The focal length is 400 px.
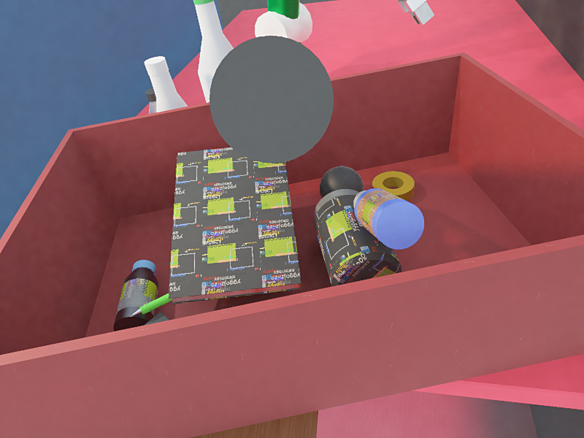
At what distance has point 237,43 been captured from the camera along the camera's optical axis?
4.553ft

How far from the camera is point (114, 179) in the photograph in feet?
2.125

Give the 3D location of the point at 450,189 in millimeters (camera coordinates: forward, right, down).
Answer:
(630, 246, -46)

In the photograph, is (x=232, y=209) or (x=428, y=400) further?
(x=428, y=400)

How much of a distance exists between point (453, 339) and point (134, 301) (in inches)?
14.02

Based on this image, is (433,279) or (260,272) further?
(260,272)

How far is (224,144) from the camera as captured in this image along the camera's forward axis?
2.087 ft

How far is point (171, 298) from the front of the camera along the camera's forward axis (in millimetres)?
479

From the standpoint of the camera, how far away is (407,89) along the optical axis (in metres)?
0.622

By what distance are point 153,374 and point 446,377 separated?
10.80 inches

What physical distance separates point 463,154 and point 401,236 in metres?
0.348

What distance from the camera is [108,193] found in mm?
662

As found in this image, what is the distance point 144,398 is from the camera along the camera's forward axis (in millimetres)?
343

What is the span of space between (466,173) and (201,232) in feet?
1.419

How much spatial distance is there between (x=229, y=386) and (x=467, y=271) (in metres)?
0.219

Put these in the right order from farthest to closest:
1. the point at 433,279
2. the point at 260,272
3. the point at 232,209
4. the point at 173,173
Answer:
1. the point at 173,173
2. the point at 232,209
3. the point at 260,272
4. the point at 433,279

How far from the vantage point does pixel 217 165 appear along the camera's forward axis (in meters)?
0.568

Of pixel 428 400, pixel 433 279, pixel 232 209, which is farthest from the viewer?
pixel 428 400

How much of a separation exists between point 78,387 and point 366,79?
20.65 inches

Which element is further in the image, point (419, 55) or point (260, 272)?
point (419, 55)

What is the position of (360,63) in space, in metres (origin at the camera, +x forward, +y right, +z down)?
(1.092, 0.184, -0.421)

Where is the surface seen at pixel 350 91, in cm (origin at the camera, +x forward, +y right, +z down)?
(61.1, 8.8, -19.3)

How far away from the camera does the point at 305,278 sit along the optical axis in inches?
20.97
